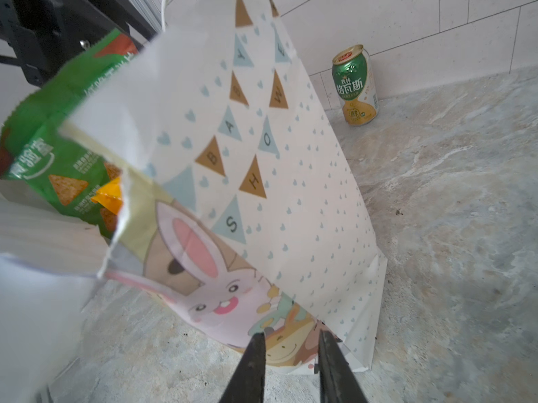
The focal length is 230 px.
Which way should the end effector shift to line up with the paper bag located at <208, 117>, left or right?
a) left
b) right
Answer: a
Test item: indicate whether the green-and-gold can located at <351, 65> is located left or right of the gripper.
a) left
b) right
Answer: b
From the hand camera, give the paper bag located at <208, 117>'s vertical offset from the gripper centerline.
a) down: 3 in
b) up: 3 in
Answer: b
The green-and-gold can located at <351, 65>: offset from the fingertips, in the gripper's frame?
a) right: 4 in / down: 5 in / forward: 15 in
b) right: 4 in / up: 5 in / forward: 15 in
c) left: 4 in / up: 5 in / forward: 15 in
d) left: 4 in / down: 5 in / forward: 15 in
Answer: b
